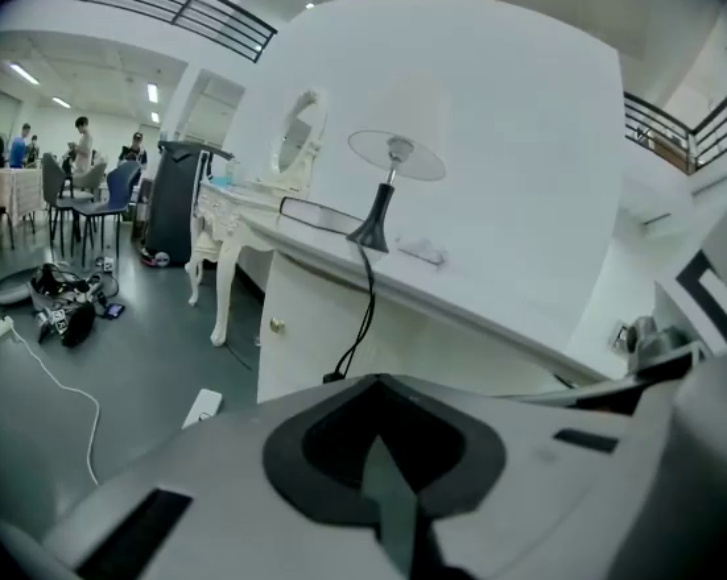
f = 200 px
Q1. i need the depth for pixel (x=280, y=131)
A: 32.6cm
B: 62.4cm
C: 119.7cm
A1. C

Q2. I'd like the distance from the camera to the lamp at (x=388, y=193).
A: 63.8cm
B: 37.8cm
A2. B

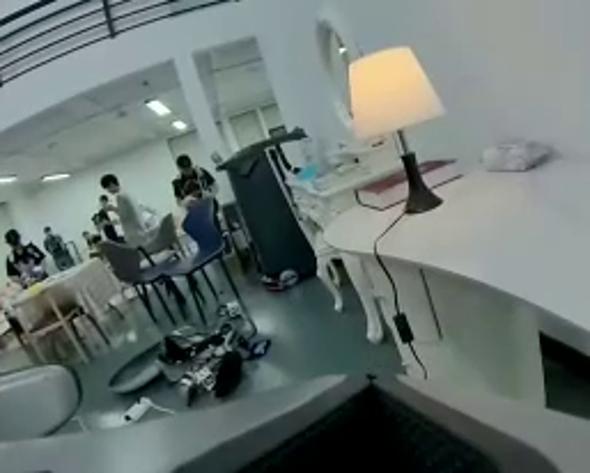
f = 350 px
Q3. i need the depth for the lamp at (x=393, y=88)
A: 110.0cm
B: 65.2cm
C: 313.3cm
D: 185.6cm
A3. B

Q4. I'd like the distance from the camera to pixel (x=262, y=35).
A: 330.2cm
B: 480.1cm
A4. A

